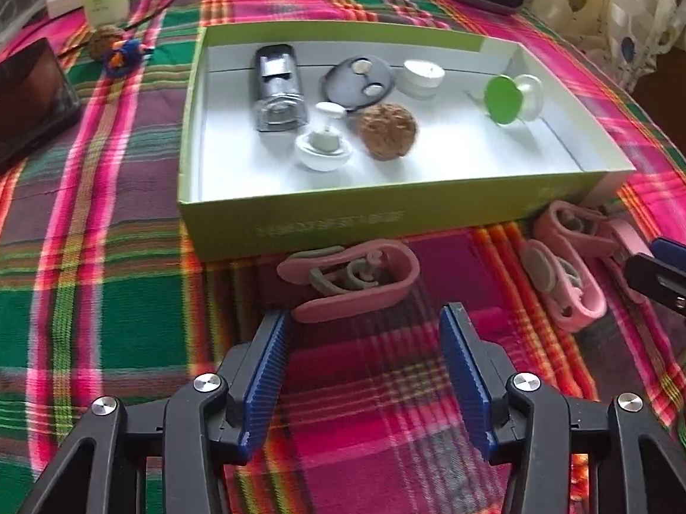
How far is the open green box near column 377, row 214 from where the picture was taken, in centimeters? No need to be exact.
approximately 14 centimeters
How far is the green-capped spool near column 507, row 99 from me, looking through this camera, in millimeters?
approximately 213 millimeters
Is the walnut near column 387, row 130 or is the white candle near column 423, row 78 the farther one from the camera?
the white candle
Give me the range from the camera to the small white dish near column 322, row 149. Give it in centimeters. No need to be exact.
approximately 16 centimeters
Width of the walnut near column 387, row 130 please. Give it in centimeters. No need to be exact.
approximately 3 centimeters
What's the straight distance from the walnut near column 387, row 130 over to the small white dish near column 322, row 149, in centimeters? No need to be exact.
approximately 3 centimeters
